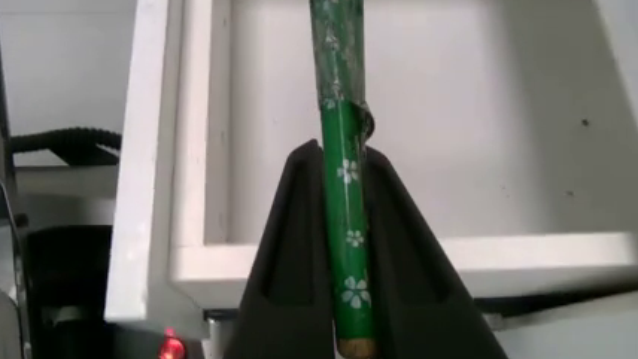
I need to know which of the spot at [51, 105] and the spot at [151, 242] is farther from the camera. The spot at [51, 105].
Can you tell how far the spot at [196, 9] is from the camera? Around 287 mm.
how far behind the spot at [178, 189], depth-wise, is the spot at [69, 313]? Around 269 mm.
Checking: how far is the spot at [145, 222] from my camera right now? Around 213 mm.
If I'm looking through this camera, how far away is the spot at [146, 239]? Around 211 mm.
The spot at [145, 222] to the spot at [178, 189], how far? Around 40 mm.
